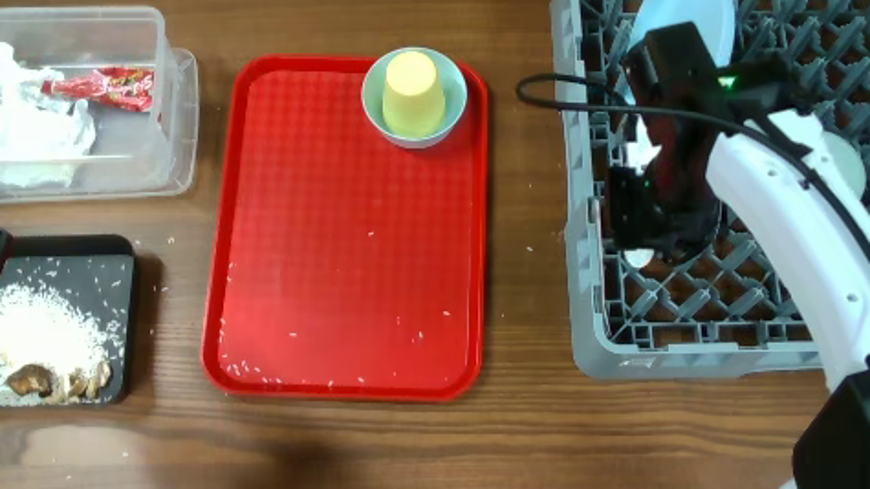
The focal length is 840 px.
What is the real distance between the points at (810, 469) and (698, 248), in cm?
27.4
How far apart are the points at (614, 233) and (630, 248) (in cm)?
3.4
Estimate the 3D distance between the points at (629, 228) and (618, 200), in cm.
2.6
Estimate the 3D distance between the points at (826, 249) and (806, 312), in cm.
4.2
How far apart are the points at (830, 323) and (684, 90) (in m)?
0.185
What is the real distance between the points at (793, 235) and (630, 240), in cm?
23.7
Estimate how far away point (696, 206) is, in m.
0.664
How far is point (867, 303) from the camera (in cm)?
44.9
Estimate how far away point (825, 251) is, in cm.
47.0
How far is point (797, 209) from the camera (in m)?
0.488
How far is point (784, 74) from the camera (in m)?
0.545
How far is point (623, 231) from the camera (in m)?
0.706
